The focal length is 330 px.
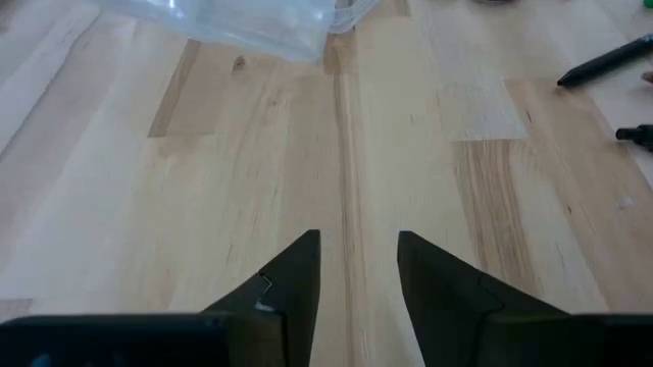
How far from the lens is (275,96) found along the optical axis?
210 millimetres

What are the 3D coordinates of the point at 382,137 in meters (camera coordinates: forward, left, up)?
(0.184, -0.029, 0.028)

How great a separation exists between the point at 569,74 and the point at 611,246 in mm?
106

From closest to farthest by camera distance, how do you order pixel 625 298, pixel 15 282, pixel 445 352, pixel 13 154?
pixel 445 352 < pixel 625 298 < pixel 15 282 < pixel 13 154

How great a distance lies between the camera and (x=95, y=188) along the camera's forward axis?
18.1cm

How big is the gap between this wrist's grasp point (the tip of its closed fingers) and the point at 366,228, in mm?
45

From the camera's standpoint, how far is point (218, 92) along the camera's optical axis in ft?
0.71

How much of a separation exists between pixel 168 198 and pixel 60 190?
0.07 meters

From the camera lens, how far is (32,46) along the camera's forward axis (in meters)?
0.27

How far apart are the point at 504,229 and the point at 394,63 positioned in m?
0.13

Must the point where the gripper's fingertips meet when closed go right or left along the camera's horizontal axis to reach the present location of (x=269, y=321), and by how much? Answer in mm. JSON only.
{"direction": "left", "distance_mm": 19}

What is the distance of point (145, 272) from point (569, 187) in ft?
0.67

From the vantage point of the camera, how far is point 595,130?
0.569ft

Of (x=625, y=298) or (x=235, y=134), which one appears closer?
(x=625, y=298)

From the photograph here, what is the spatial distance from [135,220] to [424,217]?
5.67 inches

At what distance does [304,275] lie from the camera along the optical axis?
0.07m

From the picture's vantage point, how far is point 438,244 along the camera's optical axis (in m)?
0.15

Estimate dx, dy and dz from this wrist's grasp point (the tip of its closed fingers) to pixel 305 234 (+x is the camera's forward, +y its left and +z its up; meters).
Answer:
(-0.009, 0.017, 0.005)

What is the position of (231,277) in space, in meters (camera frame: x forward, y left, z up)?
(0.146, 0.043, -0.040)

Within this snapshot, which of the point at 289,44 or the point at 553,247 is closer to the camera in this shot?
the point at 553,247

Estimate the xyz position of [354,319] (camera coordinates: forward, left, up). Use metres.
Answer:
(0.132, -0.010, -0.053)

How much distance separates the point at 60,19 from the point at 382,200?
1.090ft

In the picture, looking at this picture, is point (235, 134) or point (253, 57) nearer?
point (235, 134)

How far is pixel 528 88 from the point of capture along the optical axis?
19.5cm

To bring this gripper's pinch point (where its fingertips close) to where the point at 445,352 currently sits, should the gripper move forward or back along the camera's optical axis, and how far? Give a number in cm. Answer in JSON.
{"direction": "back", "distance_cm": 3.7}

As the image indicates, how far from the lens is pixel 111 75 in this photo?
23.9cm

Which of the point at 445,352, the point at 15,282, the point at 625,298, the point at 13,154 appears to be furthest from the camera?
the point at 13,154
